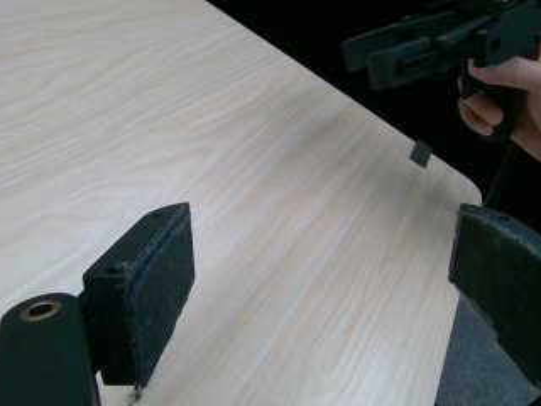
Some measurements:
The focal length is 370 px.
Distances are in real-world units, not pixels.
The straight-line distance between the point at (345, 340) and the point at (524, 134) is 22cm.
The point at (269, 212) sits 28cm from the camera.
When the point at (524, 134) and the point at (173, 339) are compared by distance to the camera, the closer is the point at (173, 339).
The distance between the lens and the point at (333, 366) is 22cm.
In the real scene, the point at (173, 339) and the point at (269, 212) are separated by 12cm, point to point.
The point at (97, 27) has a depth from the camera of 36cm.
Looking through the camera, the point at (58, 225) is about 22cm away.
Seen from the camera, the point at (345, 340) lies at a depth of 23cm.
